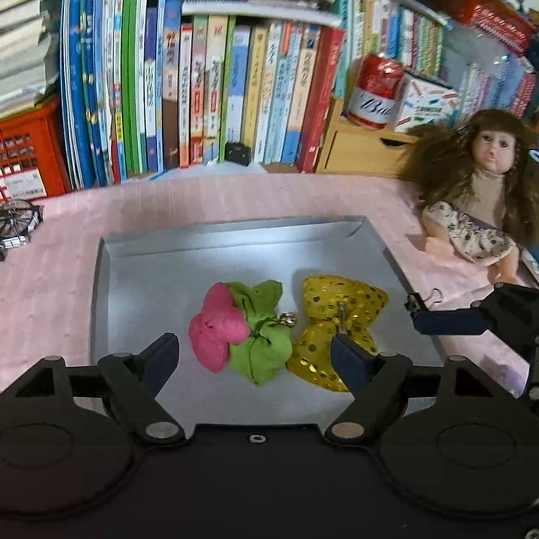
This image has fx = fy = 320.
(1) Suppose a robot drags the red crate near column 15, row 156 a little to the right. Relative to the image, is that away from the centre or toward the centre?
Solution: Toward the centre
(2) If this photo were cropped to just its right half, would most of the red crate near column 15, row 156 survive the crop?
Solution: No
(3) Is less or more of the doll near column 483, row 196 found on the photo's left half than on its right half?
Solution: Less
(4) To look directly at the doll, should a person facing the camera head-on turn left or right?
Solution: Left
